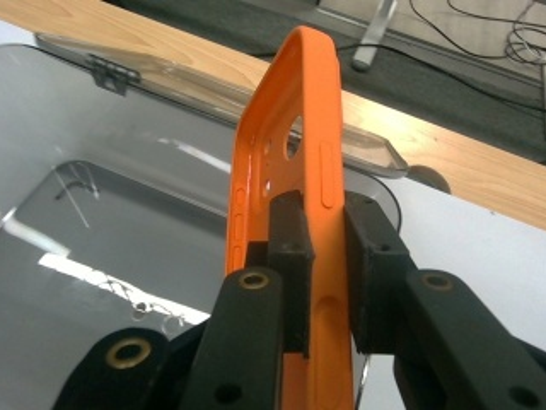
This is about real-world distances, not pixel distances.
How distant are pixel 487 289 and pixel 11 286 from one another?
32.1 cm

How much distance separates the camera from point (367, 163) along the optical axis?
0.192 metres

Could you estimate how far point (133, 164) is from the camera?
11.25 inches

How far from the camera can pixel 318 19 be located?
62.35 inches

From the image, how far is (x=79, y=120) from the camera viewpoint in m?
0.300

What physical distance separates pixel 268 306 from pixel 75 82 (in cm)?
24.6

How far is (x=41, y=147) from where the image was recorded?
0.881 ft

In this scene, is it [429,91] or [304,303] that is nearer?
[304,303]

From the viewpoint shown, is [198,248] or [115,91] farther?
[198,248]

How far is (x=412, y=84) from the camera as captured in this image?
140.8cm

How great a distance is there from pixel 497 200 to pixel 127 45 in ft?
1.310

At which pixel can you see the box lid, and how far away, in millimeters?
(207, 84), 343 millimeters

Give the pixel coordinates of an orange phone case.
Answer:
[292, 154]

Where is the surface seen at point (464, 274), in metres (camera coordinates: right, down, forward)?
(0.144, 0.052, 0.271)

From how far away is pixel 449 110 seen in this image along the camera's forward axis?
1363 millimetres

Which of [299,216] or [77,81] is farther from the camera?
[77,81]

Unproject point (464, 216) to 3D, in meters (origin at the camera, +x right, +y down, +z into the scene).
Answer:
(0.158, 0.009, 0.298)

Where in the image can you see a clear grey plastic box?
(53, 222)

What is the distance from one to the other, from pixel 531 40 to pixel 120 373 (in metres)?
2.215

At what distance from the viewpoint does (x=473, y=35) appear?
164.3 cm
